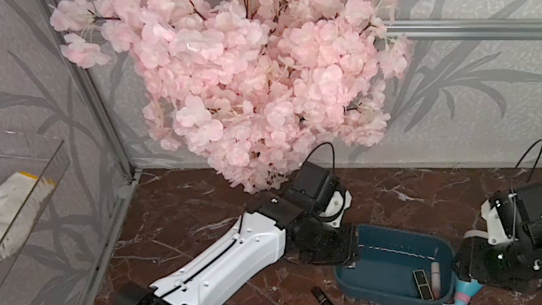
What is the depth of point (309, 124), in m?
0.742
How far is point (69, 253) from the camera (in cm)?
102.0
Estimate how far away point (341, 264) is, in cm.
77.2
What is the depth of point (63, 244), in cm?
99.6
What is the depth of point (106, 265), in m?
1.065
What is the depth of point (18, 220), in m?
0.664
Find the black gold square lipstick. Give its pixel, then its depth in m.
(425, 276), 1.002 m
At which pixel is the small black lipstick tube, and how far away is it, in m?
(322, 298), 0.975 m
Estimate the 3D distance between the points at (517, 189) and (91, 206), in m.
0.951
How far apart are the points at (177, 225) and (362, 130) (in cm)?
59.5
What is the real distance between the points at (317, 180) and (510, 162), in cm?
76.2
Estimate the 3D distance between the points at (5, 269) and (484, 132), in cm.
103.8
